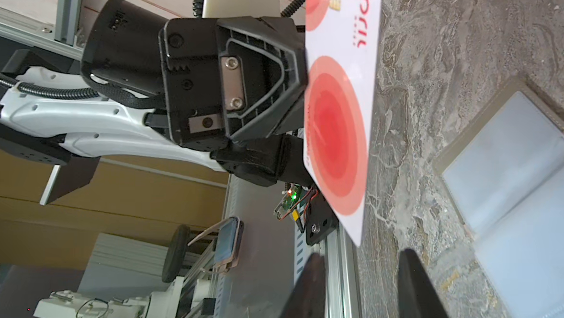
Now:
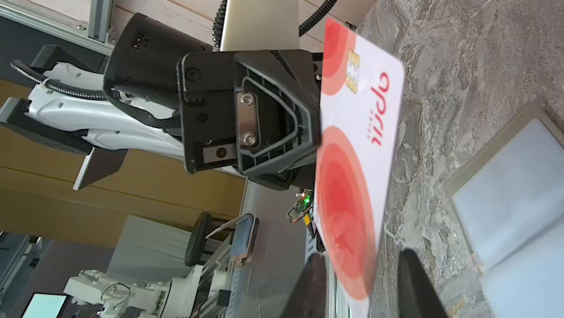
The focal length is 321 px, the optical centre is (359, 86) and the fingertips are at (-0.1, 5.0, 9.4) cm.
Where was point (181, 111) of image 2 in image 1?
[164, 80]
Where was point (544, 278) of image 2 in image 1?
[533, 236]
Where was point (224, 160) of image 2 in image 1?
[210, 131]
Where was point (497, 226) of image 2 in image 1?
[487, 195]
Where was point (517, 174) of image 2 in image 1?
[503, 144]
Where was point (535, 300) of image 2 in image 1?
[526, 258]
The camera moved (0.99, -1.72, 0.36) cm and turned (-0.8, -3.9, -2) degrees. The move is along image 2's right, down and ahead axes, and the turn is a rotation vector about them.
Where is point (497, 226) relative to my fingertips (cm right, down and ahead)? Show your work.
Same point in image 1: (487, 195)
Lens distortion: small, but non-square pixels can throw off triangulation
Depth by eye ≈ 22.7 cm
Right of the camera ≈ 9.8 cm
Down from the camera ≈ 9.3 cm
Offset = (right, down, depth) − fingertips = (9.8, 9.3, 22.7) − (-0.1, 5.0, 9.4) = (9.9, 4.3, 13.3) cm
Would the fingertips close on that exact spot? no
